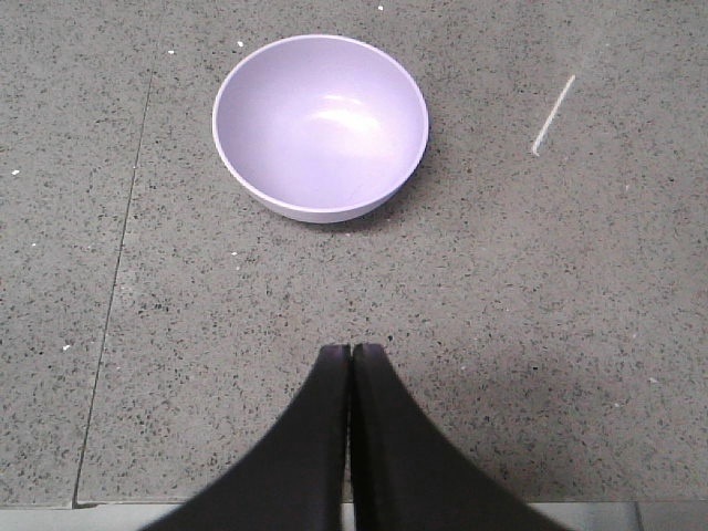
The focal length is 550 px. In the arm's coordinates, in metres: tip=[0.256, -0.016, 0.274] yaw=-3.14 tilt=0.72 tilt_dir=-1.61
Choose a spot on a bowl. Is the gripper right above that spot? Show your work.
Bowl: at (321, 116)
Going straight down, the gripper lands at: (332, 424)
Gap right in the image ≈ -0.015 m
Gap up in the image ≈ 0.208 m
Image right, in the arm's axes = (cos(yaw), sin(yaw)) = (cos(-3.14), sin(-3.14)) = (-1.000, -0.002)
Image up, in the arm's axes = (-sin(yaw), cos(yaw)) = (0.002, -1.000)
Move = gap right × image right + gap up × image up = -0.015 × (-1.000, -0.002) + 0.208 × (0.002, -1.000) = (0.015, -0.208) m
New position = tip + move = (0.256, -0.016) + (0.015, -0.208) = (0.271, -0.224) m
Distance to move = √(0.015² + (-0.208)²) = 0.209 m
Lined up (within 0.02 m)? 0.209 ≥ 0.02, so no
